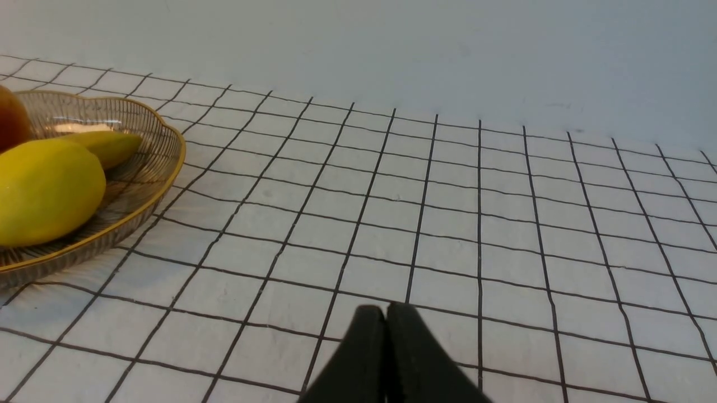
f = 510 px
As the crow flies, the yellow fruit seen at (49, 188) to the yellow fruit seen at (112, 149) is 94 mm.
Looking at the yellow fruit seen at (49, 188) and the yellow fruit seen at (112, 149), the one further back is the yellow fruit seen at (112, 149).
